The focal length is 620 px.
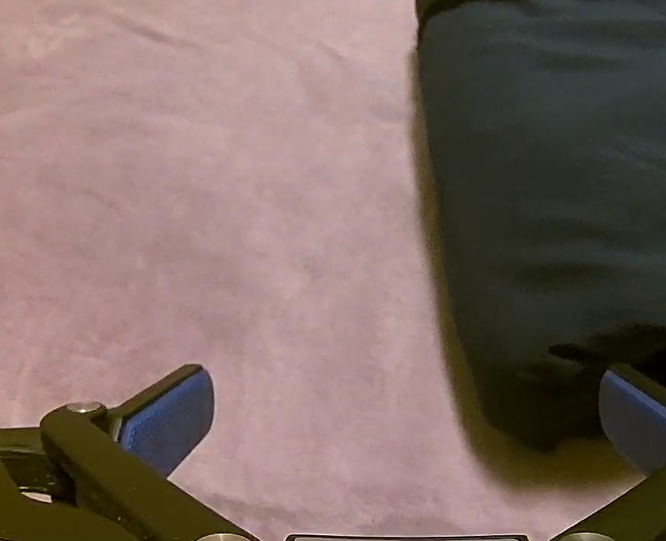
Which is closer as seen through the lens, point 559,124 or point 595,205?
point 595,205

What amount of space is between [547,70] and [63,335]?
12.30 inches

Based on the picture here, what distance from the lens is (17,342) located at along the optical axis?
0.328 m

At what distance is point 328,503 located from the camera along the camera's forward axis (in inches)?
10.31

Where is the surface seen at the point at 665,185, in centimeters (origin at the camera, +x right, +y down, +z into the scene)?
(14.3, -3.5, 23.7)

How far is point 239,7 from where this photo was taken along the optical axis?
0.571 metres

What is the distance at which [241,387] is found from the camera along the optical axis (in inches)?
12.04

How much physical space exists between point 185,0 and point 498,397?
1.761 ft

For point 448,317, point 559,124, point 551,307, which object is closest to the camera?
point 551,307

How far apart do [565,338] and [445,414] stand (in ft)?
0.266

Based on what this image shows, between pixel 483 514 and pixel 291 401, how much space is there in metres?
0.107

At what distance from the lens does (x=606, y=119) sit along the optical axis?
10.80 inches

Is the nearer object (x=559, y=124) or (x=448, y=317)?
(x=559, y=124)

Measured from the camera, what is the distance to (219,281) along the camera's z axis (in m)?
0.350

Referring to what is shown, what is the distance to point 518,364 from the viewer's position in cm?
23.8

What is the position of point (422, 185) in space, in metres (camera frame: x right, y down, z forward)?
(0.056, -0.054, 0.386)

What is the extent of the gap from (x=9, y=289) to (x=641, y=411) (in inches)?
14.31

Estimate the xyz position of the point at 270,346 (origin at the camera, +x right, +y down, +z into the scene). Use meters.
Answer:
(-0.033, 0.040, 0.320)

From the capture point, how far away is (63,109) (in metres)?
0.482

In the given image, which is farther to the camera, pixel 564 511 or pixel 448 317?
pixel 448 317

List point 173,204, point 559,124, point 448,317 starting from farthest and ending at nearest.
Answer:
point 173,204 → point 448,317 → point 559,124

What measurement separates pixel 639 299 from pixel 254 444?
184mm

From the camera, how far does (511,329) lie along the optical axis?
0.249 m
